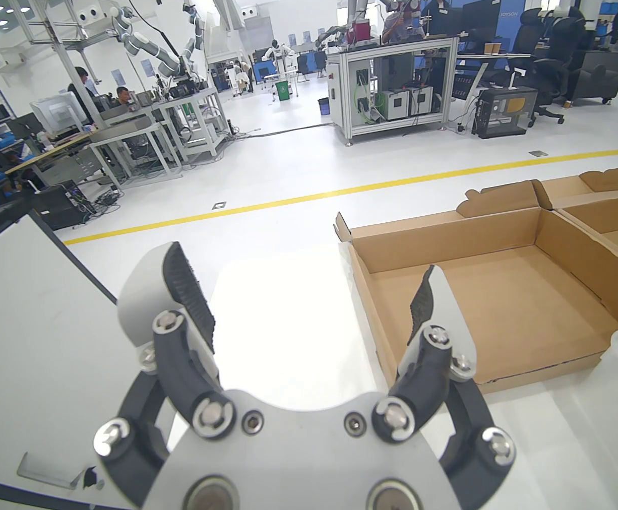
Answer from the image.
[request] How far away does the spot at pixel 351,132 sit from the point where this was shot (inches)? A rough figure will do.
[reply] The depth is 114 in.
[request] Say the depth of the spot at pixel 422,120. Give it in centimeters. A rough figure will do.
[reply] Roughly 284 cm from the viewpoint.
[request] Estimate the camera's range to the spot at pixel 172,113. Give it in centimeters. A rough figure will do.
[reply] 319 cm from the camera.
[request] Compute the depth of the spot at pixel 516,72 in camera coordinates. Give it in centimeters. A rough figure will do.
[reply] About 282 cm.
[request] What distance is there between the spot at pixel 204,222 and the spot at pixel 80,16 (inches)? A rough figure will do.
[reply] 142 in or so.
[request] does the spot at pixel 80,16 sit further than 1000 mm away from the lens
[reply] Yes.
